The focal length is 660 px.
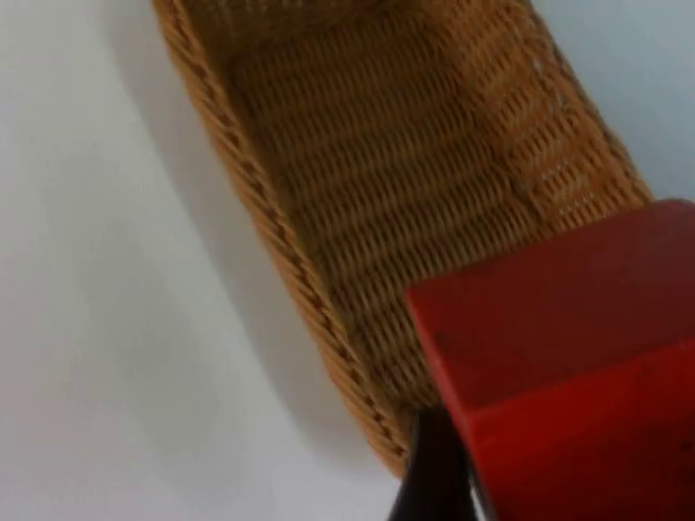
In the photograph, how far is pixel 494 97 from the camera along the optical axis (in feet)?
1.289

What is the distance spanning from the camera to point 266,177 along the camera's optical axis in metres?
0.307

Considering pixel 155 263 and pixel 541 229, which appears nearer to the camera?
pixel 155 263

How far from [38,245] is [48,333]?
0.045 m

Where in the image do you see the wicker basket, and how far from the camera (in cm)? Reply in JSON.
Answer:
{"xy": [273, 216], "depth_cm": 30.2}

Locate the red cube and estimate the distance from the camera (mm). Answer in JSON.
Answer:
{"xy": [564, 358], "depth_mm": 85}

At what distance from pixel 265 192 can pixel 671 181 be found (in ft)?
0.914

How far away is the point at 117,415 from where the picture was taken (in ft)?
1.045

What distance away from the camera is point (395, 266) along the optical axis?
361mm

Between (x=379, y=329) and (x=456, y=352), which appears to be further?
(x=379, y=329)

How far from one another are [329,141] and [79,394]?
185mm

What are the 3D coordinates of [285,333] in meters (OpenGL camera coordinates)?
(-0.035, -0.032, -0.348)

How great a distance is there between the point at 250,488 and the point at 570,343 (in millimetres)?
265

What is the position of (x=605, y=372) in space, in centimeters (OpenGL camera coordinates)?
(3.1, -1.2, -8.2)

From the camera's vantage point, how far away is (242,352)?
34.0 centimetres

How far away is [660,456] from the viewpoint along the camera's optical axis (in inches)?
3.52

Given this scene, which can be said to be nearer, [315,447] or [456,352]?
[456,352]

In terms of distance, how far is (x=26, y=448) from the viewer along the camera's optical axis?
30.5cm

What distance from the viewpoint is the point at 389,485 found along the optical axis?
0.336 metres
